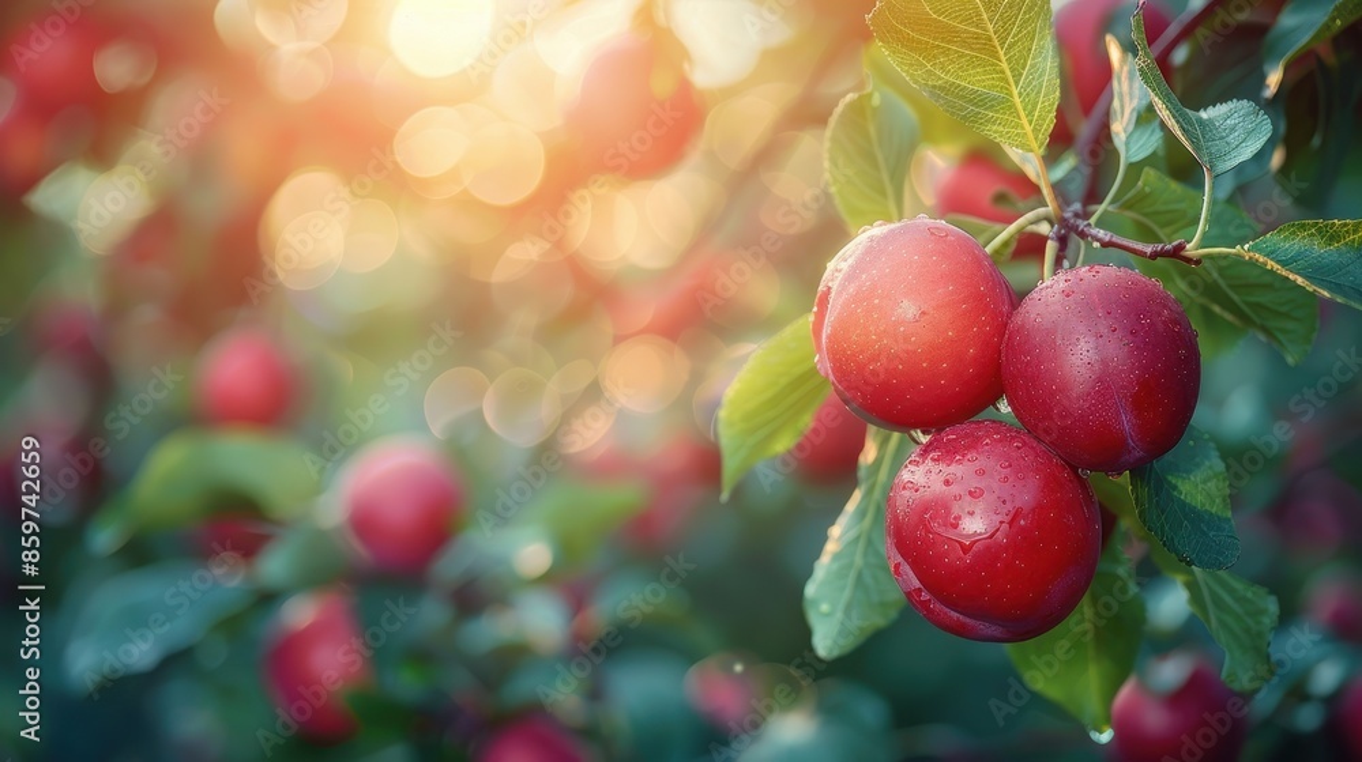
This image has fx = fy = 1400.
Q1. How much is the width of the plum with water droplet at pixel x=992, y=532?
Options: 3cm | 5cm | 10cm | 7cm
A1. 5cm

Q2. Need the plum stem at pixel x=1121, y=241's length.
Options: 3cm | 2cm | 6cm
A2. 3cm

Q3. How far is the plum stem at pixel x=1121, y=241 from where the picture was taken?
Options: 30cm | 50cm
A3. 30cm

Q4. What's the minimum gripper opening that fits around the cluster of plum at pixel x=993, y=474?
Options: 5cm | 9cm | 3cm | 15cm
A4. 9cm

